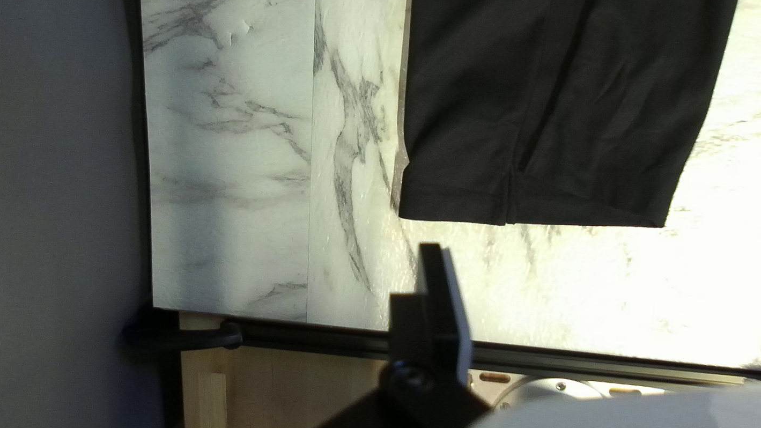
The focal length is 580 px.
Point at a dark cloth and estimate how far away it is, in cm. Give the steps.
Position in the image: (564, 56)
Edges: (406, 92), (710, 97)
Span in the image = √((710 − 406)² + (97 − 92)²) = 304 px
Actual span ≈ 24.2 cm
Depth = focal length × actual span ÷ span in the image = 580 × 24.2 ÷ 304 = 46.2 cm
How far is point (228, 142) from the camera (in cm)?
53.0
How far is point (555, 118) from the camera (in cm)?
47.7
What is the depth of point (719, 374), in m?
0.521
